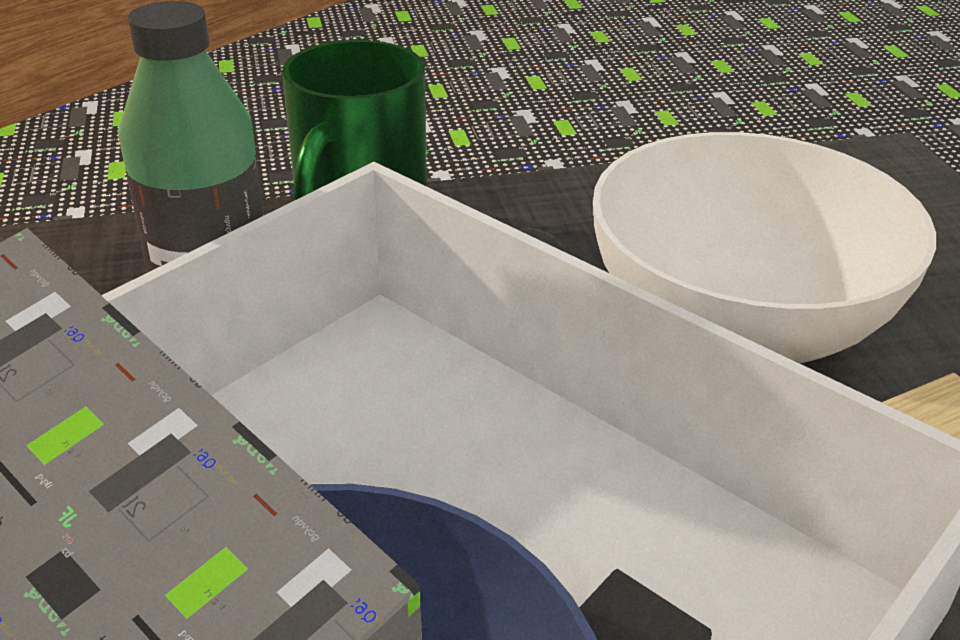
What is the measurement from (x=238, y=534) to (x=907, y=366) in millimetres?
382

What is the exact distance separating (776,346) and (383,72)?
0.260 metres

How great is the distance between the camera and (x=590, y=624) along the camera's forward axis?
345 millimetres

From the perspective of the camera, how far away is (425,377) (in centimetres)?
49.0

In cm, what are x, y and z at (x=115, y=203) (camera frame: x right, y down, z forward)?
(-83.1, -26.6, 242.4)

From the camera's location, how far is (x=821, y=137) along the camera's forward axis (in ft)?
8.966

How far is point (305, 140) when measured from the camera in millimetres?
506

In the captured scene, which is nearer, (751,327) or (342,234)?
(751,327)

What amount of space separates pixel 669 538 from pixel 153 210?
9.93 inches

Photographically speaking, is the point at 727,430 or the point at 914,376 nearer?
the point at 727,430

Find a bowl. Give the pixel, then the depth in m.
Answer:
(765, 237), 0.566 m

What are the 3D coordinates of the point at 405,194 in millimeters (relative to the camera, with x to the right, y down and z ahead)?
(-34, -58, 490)

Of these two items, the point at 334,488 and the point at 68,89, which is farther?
the point at 68,89

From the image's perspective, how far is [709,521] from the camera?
16.61 inches

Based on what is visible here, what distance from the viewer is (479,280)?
0.482 meters

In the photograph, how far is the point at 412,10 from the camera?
11.131 ft

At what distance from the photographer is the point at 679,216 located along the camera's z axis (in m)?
0.565

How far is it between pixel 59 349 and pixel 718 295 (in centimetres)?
27.5
